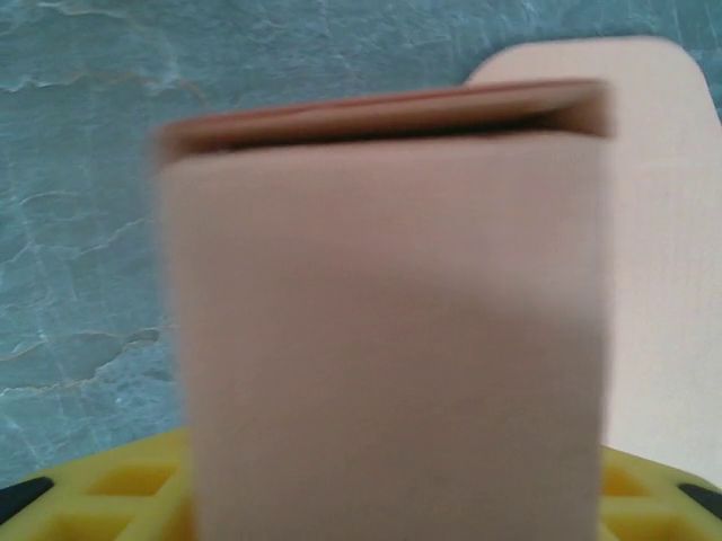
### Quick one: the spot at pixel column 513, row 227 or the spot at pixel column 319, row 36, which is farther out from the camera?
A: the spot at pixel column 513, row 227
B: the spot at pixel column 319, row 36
B

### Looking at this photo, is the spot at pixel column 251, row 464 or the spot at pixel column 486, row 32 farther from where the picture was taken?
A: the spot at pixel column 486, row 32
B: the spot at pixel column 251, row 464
A

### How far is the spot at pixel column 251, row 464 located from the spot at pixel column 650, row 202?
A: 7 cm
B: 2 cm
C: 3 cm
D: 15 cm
D

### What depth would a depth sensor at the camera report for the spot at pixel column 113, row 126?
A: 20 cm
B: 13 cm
B

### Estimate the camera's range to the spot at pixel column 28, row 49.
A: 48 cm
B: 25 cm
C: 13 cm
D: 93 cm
C

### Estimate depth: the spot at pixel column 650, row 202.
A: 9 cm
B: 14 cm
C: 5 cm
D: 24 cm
B

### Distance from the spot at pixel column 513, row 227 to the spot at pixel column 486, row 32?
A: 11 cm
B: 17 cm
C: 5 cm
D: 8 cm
A

